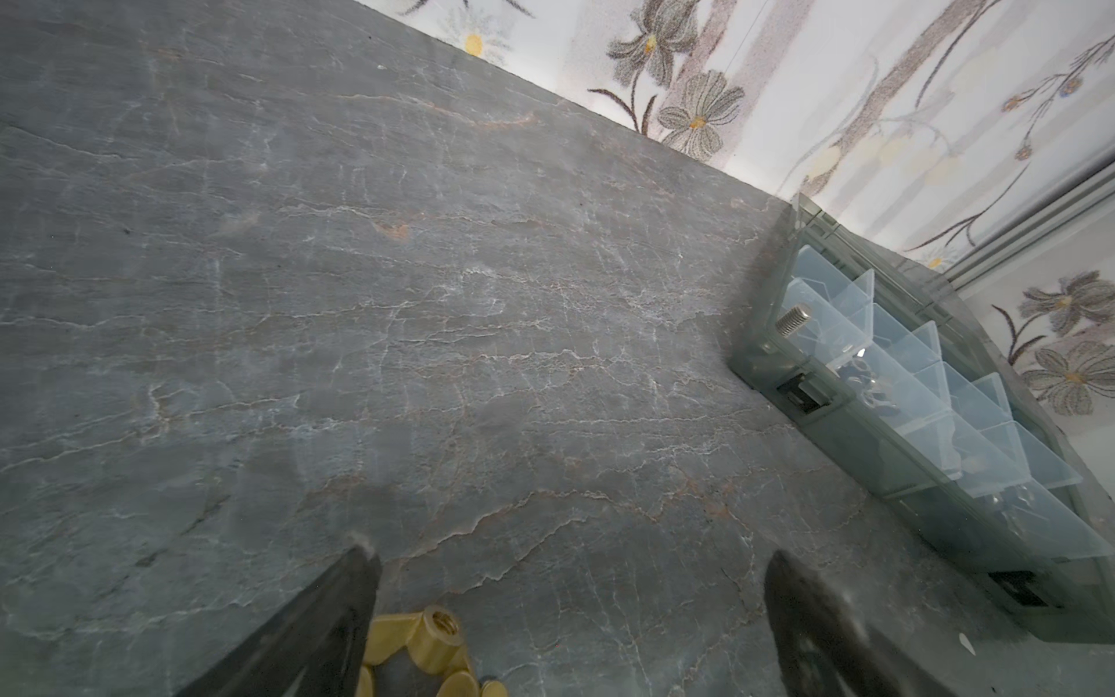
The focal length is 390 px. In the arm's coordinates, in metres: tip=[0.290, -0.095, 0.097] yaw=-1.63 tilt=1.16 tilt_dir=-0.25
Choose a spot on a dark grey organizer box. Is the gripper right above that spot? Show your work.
Dark grey organizer box: pixel (931, 497)
Going straight down, the gripper lands at: (480, 602)
Offset right in the image ≈ 0.288 m
Offset up in the image ≈ 0.063 m
Image right, in the arm's axes = (cos(yaw), sin(yaw)) = (cos(-1.63), sin(-1.63)) = (-0.059, -0.998)
Image up, in the arm's axes = (-sin(yaw), cos(yaw)) = (0.998, -0.059)
Move = offset right × image right + offset up × image up = 0.288 × (-0.059, -0.998) + 0.063 × (0.998, -0.059) = (0.046, -0.291) m
Goal = tip + move = (0.290, -0.095) + (0.046, -0.291) = (0.336, -0.386) m
Length of the move = √(0.046² + (-0.291)²) = 0.295 m
Lined up (within 0.02 m)? 0.295 ≥ 0.02, so no
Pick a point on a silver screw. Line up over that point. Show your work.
Silver screw: pixel (799, 313)
Going straight down, the gripper lands at: (480, 602)
Offset right in the image ≈ 0.201 m
Offset up in the image ≈ 0.174 m
Image right, in the arm's axes = (cos(yaw), sin(yaw)) = (cos(-1.63), sin(-1.63)) = (-0.059, -0.998)
Image up, in the arm's axes = (-sin(yaw), cos(yaw)) = (0.998, -0.059)
Move = offset right × image right + offset up × image up = 0.201 × (-0.059, -0.998) + 0.174 × (0.998, -0.059) = (0.162, -0.211) m
Goal = tip + move = (0.290, -0.095) + (0.162, -0.211) = (0.452, -0.306) m
Length of the move = √(0.162² + (-0.211)²) = 0.266 m
Lined up before moving (within 0.02 m)? 0.266 ≥ 0.02, so no
